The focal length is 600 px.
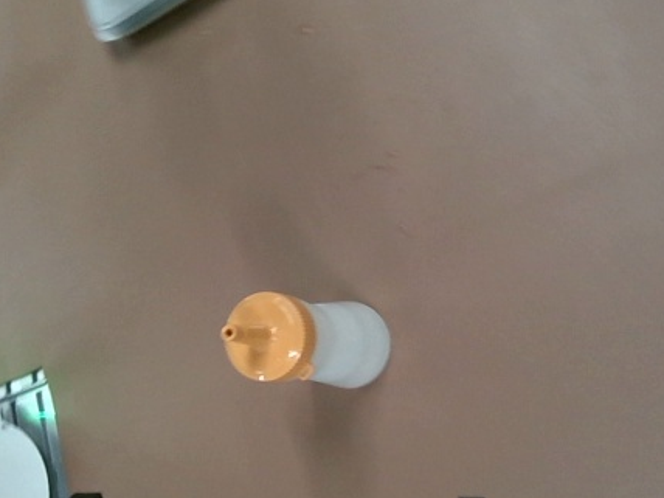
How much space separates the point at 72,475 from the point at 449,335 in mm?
399

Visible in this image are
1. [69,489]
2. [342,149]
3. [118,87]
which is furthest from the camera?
[118,87]

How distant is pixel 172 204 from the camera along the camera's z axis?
0.587 m

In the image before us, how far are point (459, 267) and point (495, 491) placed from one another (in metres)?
0.171

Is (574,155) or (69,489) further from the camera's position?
(69,489)

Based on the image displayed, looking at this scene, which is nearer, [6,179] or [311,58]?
[311,58]

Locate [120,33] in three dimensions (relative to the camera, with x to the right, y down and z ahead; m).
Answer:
(-0.214, -0.217, 0.617)

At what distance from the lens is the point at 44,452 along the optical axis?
1.953ft

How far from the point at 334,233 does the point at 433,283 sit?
0.319ft

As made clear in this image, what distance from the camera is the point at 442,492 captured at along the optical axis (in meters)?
0.449

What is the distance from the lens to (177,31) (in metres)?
0.621

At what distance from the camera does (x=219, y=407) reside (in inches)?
20.88

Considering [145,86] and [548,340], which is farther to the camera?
[145,86]

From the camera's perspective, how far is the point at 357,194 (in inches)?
20.40

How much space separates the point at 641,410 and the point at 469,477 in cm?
13.1

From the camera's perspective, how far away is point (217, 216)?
0.565 meters

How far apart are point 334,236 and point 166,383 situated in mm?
212

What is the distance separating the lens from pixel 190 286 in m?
0.564

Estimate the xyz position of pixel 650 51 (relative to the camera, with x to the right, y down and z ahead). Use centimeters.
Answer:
(23.5, -14.5, 45.3)

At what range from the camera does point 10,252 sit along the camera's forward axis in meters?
0.658

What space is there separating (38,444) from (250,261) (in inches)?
11.90

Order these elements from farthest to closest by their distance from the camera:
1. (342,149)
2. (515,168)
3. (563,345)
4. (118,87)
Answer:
(118,87), (342,149), (515,168), (563,345)

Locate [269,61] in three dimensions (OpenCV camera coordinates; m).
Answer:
(-0.059, -0.175, 0.575)
